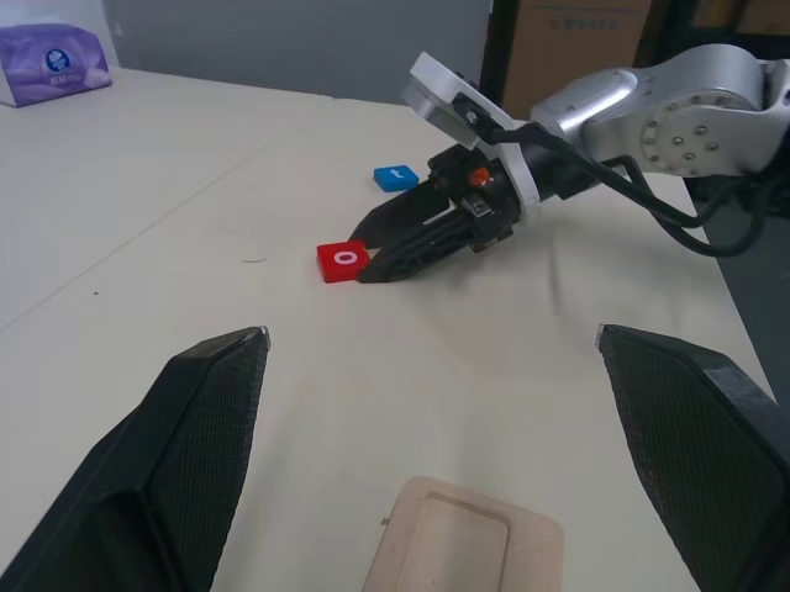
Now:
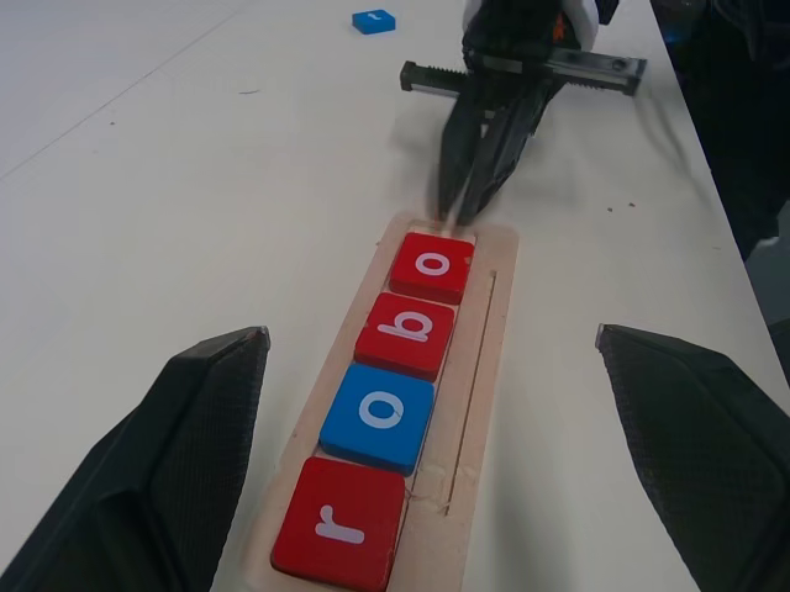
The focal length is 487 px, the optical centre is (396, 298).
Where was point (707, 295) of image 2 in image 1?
out of view
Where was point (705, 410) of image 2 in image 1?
on the gripper
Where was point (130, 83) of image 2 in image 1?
[132, 233]
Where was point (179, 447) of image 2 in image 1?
on the gripper
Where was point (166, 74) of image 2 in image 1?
[172, 224]
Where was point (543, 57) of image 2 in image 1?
moved
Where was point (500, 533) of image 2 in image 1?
out of view
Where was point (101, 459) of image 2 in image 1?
on the gripper
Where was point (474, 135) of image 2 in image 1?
moved
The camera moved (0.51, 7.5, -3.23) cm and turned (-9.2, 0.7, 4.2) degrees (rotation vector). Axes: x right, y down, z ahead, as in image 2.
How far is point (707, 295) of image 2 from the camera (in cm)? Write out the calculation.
Match in image 1: out of view, so can't triangulate
Estimated depth ≈ 21.5 cm
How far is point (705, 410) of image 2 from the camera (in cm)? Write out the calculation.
Match in image 1: it moves with the camera, so can't triangulate
Estimated depth ≈ 7.1 cm
